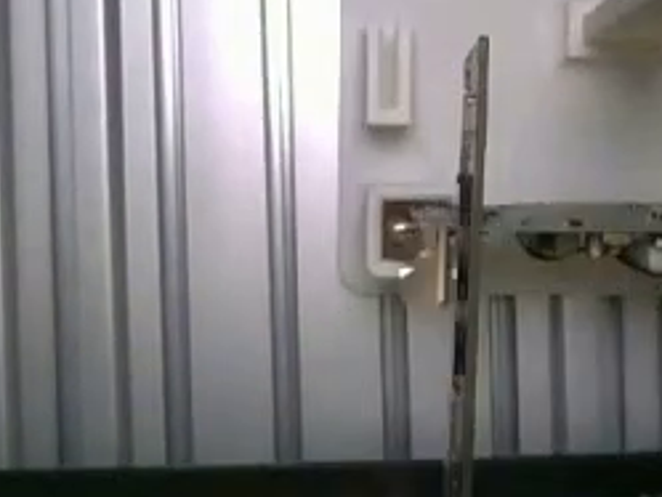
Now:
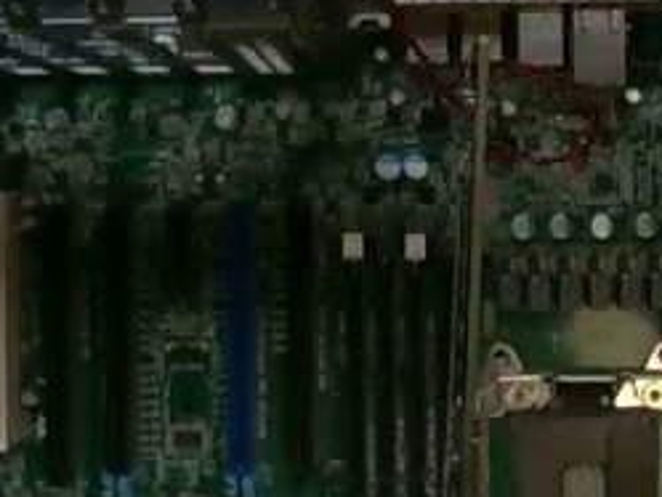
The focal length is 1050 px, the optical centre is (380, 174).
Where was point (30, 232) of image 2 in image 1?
out of view
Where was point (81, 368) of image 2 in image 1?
out of view
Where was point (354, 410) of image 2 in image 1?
out of view
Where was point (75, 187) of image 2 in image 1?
out of view
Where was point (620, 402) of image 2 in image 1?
out of view
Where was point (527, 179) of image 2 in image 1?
out of view
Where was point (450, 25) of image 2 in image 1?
out of view
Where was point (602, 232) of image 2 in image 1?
out of view
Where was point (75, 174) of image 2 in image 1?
out of view
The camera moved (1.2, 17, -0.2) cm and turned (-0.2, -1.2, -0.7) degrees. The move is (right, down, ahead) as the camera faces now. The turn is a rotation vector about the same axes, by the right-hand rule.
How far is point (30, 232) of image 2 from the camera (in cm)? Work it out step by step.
Match in image 1: out of view, so can't triangulate
Depth: about 35.6 cm
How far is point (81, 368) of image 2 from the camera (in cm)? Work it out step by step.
Match in image 1: out of view, so can't triangulate
Depth: about 35.7 cm
